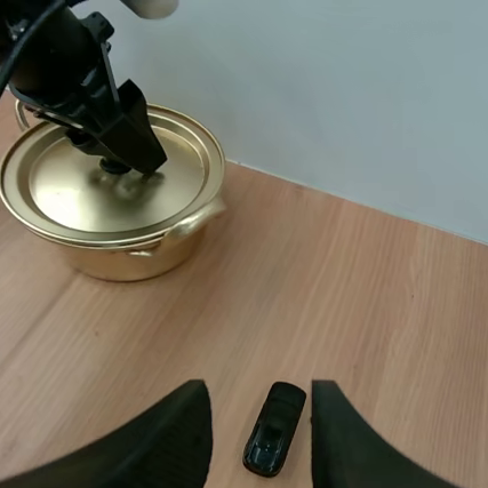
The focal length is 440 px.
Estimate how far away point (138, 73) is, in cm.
43.8
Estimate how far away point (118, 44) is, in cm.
41.9
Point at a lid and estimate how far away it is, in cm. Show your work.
Position in the image: (55, 189)
Endpoints: (1, 197), (223, 161)
Apparent size = √((223 - 1)² + (197 - 161)²) = 225 px
True size ≈ 16.5 cm
Depth = focal length · true size / apparent size = 440 · 16.5 / 225 = 32.3 cm
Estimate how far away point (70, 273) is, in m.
0.372
